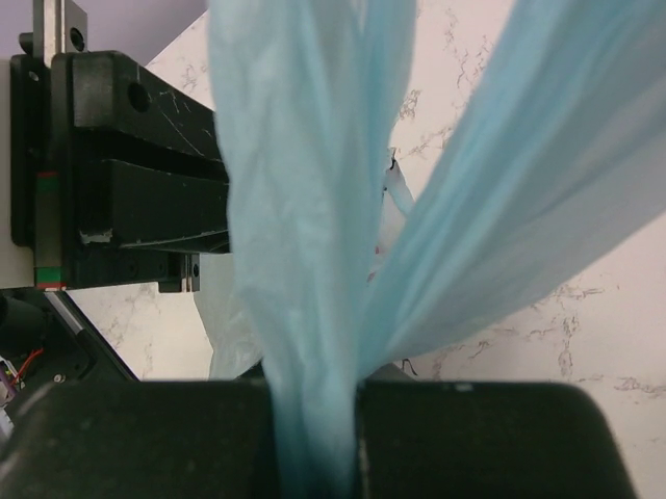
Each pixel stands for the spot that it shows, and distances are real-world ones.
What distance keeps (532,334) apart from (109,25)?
0.763 metres

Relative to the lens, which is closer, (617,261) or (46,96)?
(46,96)

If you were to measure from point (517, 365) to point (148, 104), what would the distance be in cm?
36.5

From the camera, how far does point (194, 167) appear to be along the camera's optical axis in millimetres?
132

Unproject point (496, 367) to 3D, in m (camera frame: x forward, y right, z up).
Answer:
(0.368, 0.151, -0.107)

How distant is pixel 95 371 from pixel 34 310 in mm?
106

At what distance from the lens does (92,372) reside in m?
0.452

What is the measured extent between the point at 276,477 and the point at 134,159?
10.0 cm

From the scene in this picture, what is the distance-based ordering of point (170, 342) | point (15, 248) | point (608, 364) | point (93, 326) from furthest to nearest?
point (93, 326)
point (170, 342)
point (608, 364)
point (15, 248)

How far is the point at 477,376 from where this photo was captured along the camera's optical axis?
37.0 centimetres

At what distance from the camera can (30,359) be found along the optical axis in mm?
464

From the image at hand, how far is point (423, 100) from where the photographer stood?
51.6 cm

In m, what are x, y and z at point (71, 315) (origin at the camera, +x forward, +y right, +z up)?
(0.491, -0.316, -0.079)

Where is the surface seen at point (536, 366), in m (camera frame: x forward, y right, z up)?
(0.362, 0.184, -0.104)

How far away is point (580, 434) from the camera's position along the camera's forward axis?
3.1 cm

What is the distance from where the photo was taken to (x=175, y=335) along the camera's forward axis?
0.453 meters

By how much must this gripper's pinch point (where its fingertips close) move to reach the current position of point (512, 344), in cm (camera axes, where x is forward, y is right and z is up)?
(22.4, 16.9, -6.6)

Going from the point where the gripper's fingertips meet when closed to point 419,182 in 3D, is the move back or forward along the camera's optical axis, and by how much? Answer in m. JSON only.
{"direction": "forward", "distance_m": 0.318}

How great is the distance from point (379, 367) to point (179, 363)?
1.329 ft

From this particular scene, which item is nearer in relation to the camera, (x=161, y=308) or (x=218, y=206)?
(x=218, y=206)

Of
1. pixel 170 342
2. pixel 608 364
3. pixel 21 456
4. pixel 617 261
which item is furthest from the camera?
pixel 170 342

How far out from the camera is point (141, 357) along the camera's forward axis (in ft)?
1.480

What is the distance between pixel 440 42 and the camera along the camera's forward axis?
55.3 centimetres

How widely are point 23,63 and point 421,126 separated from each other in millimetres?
452

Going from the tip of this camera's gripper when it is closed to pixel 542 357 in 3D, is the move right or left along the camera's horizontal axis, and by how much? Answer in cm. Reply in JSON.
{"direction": "right", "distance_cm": 19.2}

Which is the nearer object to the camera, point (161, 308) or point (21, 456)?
point (21, 456)

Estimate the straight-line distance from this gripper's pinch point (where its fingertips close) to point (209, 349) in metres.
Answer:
0.326
